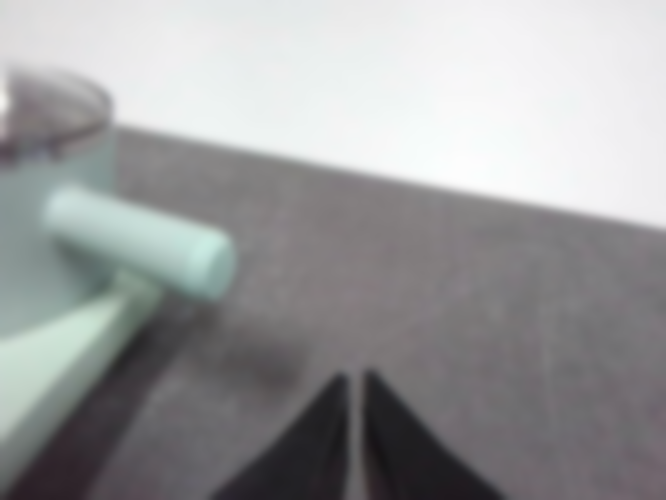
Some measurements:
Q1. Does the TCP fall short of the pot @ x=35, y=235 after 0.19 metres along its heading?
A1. Nope

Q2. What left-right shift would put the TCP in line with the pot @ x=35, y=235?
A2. 0.143 metres to the left, more or less.

